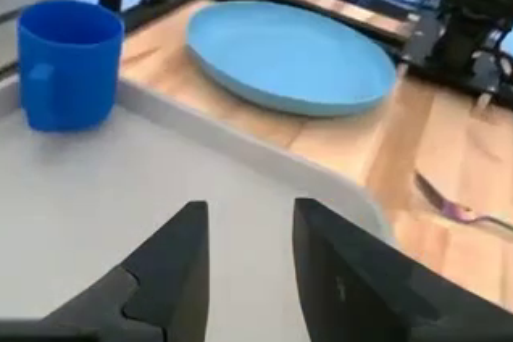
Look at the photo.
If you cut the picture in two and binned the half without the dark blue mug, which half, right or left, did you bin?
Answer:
right
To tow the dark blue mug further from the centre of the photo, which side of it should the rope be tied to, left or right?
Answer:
left
